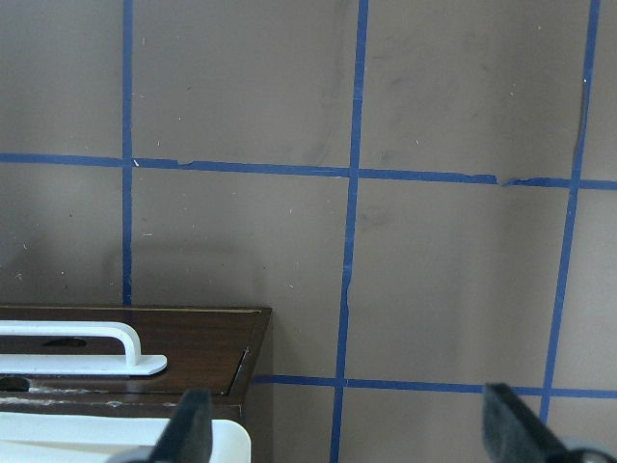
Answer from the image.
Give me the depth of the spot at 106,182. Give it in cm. 48.3 cm.
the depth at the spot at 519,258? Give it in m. 0.492 m.
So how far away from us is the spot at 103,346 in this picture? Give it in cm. 38.0 cm.
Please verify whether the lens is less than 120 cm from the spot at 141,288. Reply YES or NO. YES.
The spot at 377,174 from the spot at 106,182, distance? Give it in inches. 11.5 in.
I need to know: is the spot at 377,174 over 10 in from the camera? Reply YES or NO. YES.
